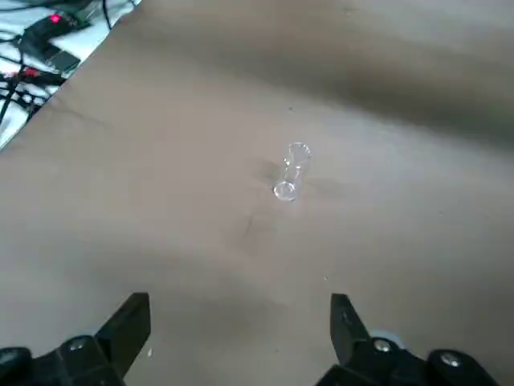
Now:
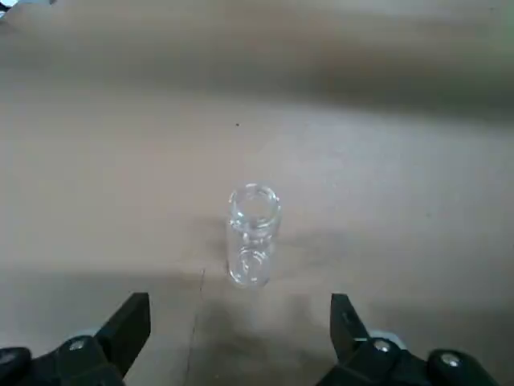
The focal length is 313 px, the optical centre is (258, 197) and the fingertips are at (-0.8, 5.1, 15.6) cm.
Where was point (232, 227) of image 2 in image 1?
[284, 163]
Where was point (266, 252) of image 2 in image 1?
[295, 184]
